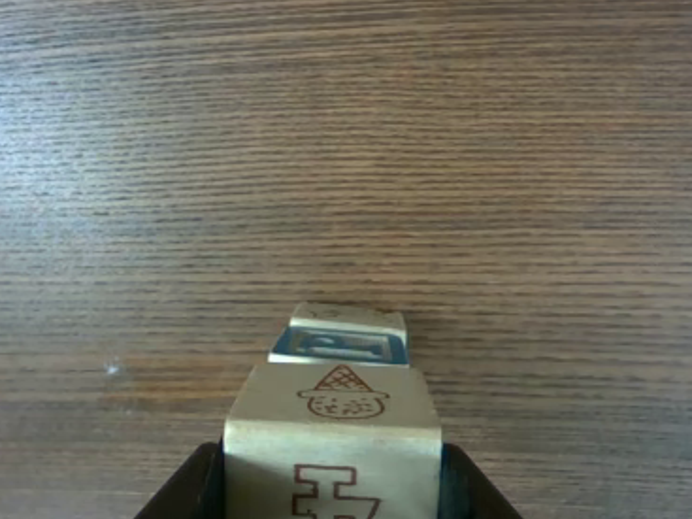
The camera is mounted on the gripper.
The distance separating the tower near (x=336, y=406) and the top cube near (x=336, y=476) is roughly 1.2cm.
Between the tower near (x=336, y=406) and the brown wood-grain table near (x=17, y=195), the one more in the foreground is the tower.
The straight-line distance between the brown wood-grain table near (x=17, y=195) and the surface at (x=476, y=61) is 14.5cm.
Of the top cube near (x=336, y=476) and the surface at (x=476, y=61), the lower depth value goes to the top cube near (x=336, y=476).
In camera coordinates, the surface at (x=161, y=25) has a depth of 18.0cm.
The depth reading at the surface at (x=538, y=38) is 17.6cm.
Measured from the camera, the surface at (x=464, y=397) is 18.8cm away.
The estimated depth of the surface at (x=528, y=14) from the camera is 17.5cm.
